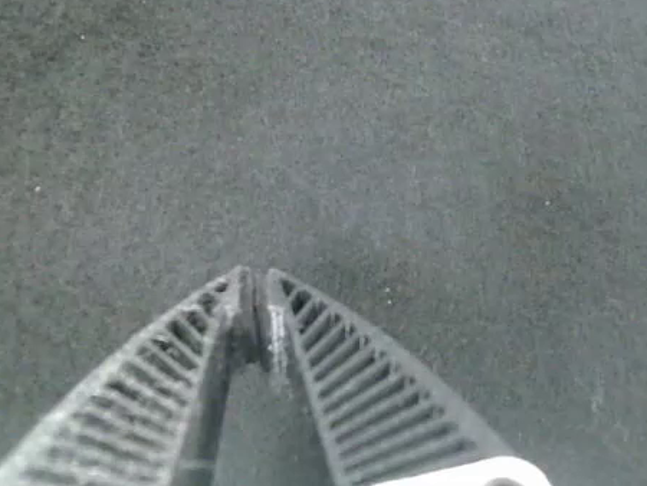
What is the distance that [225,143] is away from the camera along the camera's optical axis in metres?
0.181

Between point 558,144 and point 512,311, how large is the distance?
5.7 cm

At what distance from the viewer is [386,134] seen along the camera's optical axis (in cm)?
19.1

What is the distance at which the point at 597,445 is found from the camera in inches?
6.93

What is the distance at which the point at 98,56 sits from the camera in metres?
0.181

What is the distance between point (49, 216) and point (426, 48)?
4.78 inches

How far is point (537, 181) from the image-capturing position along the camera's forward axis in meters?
0.196

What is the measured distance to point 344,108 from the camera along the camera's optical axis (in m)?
0.191

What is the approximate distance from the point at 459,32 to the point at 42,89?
0.127m

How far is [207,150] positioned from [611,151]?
12.6cm

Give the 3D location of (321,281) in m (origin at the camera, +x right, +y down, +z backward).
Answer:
(-0.001, 0.010, -0.175)

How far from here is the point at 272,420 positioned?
0.149 m

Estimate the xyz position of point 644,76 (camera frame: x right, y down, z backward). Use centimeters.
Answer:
(10.8, -5.6, -21.5)

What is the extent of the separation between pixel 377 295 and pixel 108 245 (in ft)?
0.235

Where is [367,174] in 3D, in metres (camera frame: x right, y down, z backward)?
(0.013, -0.020, -0.186)

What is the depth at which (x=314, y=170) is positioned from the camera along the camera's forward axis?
183mm

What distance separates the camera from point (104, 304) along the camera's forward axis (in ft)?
0.536

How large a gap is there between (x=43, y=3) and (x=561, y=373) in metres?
0.178
